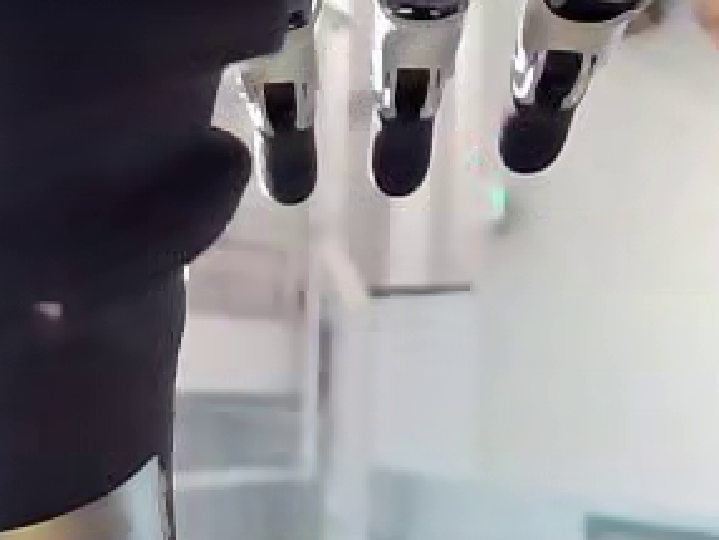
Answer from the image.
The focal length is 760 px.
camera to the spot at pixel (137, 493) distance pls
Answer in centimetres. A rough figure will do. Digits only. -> 15
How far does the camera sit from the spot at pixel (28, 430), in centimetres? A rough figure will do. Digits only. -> 10
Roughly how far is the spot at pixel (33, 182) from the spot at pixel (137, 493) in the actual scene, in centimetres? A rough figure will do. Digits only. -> 9
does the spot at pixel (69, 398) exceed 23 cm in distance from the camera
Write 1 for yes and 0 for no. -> 0
